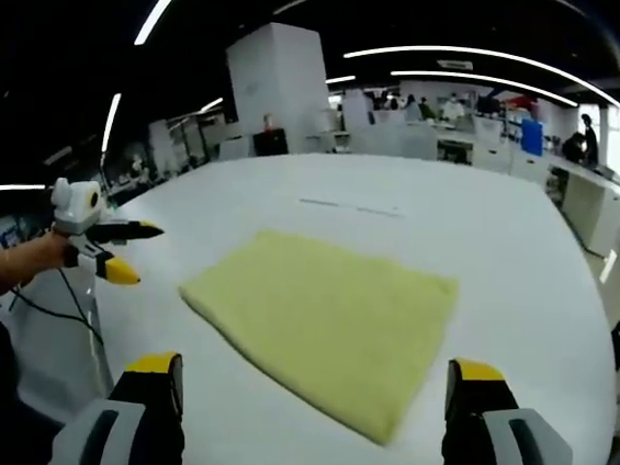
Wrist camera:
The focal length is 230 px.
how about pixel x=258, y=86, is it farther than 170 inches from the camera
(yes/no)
No.
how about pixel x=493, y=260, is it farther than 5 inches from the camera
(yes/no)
Yes.
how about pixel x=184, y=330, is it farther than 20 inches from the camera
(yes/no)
No.
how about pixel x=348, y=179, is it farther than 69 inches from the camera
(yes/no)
No.
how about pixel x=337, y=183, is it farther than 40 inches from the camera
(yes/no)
No.
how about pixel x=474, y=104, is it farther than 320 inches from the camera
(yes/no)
No.
